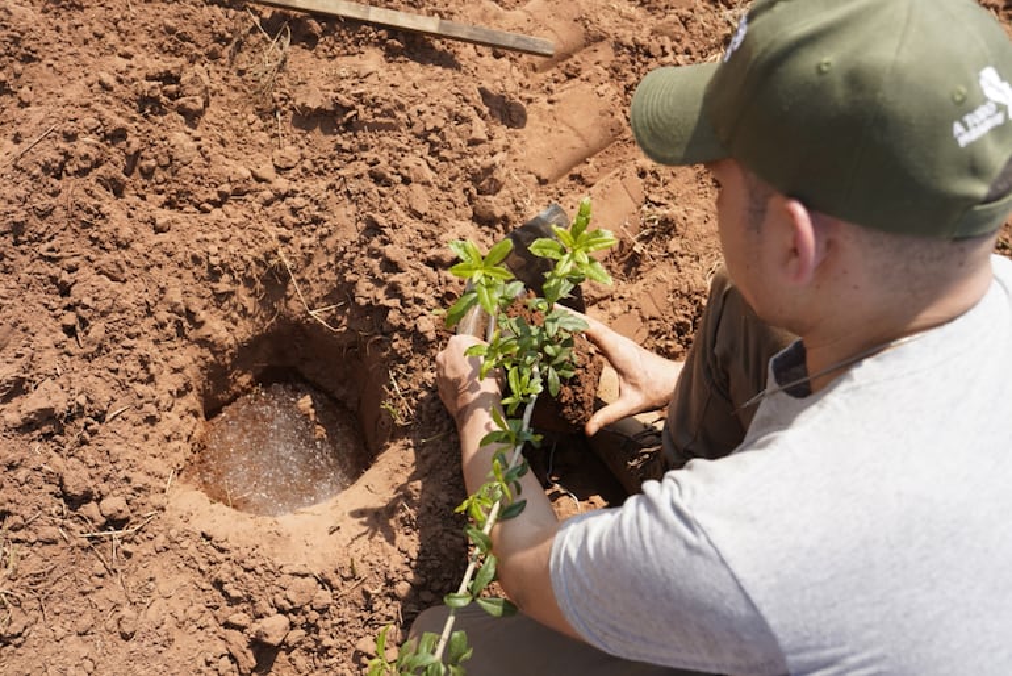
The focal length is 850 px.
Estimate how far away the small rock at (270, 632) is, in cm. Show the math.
Opposite edges: (250, 629), (290, 629)
Physical span ≈ 10.4 cm
Apparent span = 290 − 250 = 40 px
Depth = focal length × physical span ÷ apparent span = 850 × 10.4 ÷ 40 = 221.0 cm
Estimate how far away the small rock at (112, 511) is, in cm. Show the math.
Opposite edges: (99, 510), (130, 510)
Physical span ≈ 8.6 cm
Apparent span = 130 − 99 = 31 px
Depth = focal length × physical span ÷ apparent span = 850 × 8.6 ÷ 31 = 235.8 cm
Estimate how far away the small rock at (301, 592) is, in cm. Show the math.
Opposite edges: (284, 592), (316, 591)
Physical span ≈ 8.5 cm
Apparent span = √((316 − 284)² + (592 − 591)²) = 32 px
Depth = focal length × physical span ÷ apparent span = 850 × 8.5 ÷ 32 = 225.8 cm
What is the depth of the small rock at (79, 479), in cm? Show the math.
Opposite edges: (76, 459), (76, 504)
Physical span ≈ 12.3 cm
Apparent span = 504 − 459 = 45 px
Depth = focal length × physical span ÷ apparent span = 850 × 12.3 ÷ 45 = 232.3 cm
